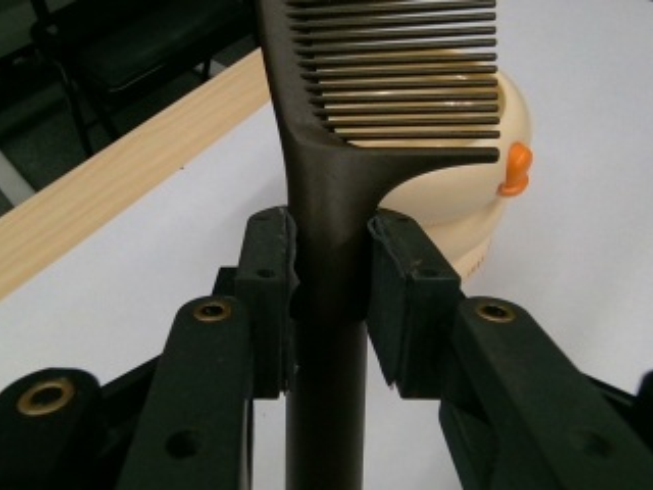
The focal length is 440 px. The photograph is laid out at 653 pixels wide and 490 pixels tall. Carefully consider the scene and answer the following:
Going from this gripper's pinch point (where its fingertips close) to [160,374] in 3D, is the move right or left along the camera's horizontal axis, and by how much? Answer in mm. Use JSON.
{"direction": "left", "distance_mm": 25}

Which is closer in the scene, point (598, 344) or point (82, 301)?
point (598, 344)

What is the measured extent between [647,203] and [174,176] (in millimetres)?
303

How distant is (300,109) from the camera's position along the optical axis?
97mm

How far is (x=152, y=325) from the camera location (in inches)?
9.34

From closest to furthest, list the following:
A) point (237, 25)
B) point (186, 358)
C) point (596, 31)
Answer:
point (186, 358)
point (596, 31)
point (237, 25)

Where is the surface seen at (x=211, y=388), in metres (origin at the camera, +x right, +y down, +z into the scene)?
(-0.015, 0.018, 0.056)

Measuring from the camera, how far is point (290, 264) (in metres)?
0.09

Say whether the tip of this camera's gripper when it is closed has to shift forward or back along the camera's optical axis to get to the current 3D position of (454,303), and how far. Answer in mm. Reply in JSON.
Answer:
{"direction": "back", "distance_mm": 33}

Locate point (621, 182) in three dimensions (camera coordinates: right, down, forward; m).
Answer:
(0.182, -0.039, 0.285)

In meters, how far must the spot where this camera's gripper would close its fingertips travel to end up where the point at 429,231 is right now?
0.09

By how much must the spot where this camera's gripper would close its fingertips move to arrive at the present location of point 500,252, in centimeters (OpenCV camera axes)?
(9.6, 0.2, 14.5)

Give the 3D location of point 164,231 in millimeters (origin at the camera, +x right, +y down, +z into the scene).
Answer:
(-105, -9, 279)

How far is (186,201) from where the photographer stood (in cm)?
29.5

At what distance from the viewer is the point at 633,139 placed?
30.8 cm

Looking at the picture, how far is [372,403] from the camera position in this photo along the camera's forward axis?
0.21m

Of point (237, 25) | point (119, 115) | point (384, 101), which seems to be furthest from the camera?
point (119, 115)

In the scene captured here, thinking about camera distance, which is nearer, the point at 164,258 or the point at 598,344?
the point at 598,344

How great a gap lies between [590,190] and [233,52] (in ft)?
5.06

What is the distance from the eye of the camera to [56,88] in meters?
1.59

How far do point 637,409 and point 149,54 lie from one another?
38.59 inches

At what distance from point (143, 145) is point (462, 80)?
0.33m

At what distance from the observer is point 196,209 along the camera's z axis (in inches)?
11.41

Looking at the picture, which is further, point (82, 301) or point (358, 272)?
point (82, 301)

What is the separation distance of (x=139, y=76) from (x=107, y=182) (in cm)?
61.3

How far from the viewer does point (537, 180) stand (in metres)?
0.29

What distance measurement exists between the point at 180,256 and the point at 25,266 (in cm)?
12.5
